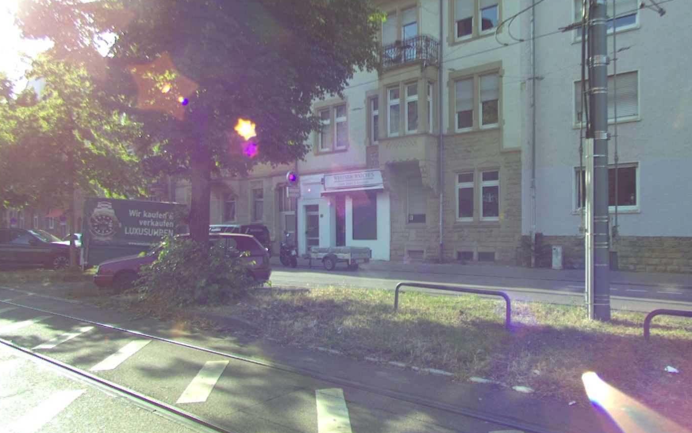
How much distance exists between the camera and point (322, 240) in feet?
80.5

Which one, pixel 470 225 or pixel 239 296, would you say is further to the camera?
pixel 470 225

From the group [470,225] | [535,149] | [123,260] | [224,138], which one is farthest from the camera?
[470,225]

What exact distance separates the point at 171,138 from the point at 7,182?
30.1 ft

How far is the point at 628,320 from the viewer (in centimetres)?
734

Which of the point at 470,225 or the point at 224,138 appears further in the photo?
the point at 470,225

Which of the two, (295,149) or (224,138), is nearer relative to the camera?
(224,138)

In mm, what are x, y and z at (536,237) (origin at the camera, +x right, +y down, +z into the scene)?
(6878, 716, 17484)

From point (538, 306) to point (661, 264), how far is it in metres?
9.16

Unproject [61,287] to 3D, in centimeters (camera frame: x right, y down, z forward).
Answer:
(-781, 191, 1395)

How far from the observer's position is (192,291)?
29.1 ft

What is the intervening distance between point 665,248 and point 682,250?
454 millimetres

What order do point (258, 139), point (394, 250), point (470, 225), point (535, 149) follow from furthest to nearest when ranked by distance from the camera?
point (394, 250)
point (470, 225)
point (535, 149)
point (258, 139)

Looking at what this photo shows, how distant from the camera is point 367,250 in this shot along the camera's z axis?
1904 cm

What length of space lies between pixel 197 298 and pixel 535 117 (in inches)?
550

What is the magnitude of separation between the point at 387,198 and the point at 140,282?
12.6 m

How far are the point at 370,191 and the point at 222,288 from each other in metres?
13.9

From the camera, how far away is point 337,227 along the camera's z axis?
2442 centimetres

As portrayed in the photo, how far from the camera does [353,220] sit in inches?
908

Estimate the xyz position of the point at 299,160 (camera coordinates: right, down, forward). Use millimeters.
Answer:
(-1016, -1221, 11101)

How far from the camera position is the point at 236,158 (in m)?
9.46

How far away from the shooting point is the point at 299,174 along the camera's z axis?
2566 centimetres

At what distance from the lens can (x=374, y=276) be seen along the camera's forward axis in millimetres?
16551
